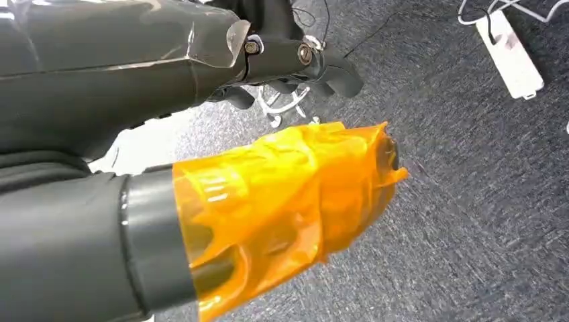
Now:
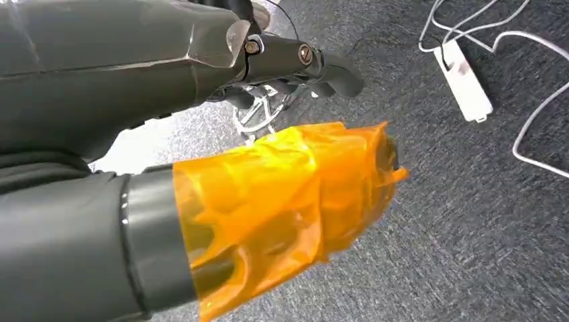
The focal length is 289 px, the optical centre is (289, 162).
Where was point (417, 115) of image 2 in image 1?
[456, 92]
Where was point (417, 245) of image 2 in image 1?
[456, 226]
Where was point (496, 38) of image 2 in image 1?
[553, 6]
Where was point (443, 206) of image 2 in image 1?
[485, 187]
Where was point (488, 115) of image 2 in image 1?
[538, 91]
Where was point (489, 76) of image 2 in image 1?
[539, 48]
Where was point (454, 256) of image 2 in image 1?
[497, 238]
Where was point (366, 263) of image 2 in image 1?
[401, 244]
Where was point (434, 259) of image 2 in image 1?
[475, 241]
